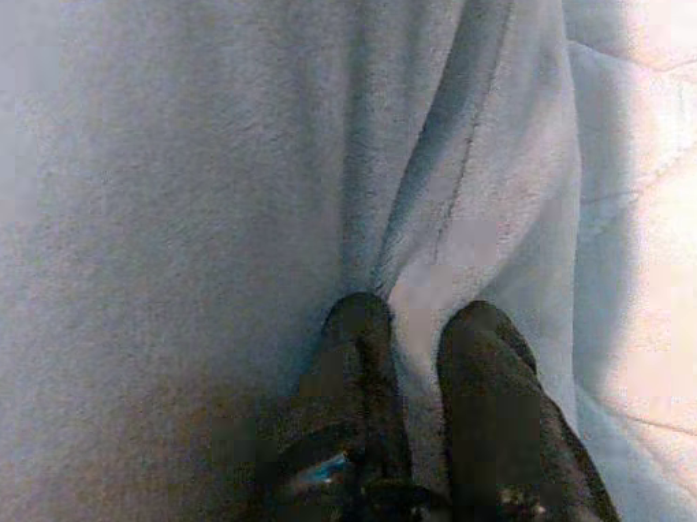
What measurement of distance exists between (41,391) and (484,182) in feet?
0.23

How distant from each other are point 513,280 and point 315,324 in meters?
0.04

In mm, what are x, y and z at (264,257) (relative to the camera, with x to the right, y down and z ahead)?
(-12, 0, 79)

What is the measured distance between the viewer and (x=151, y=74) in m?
0.07

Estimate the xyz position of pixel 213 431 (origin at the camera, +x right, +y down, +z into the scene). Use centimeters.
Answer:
(-1.7, 2.2, 7.1)

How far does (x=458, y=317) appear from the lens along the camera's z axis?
8.5cm

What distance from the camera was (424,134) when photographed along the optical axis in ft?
0.31

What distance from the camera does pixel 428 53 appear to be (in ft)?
0.29

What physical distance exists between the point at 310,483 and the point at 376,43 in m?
0.06

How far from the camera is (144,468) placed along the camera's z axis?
65 millimetres

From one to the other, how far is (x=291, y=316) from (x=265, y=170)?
22 mm

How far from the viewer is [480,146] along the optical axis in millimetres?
94

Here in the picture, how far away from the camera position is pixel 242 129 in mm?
73

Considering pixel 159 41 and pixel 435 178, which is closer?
pixel 159 41

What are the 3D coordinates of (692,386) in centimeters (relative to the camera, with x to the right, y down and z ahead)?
(7.2, 2.6, 11.4)

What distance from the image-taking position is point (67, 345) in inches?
2.48

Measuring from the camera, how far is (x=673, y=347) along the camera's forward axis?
117 mm

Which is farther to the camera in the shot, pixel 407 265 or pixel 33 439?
pixel 407 265

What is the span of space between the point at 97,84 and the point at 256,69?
19mm

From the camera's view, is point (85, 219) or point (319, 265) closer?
point (85, 219)
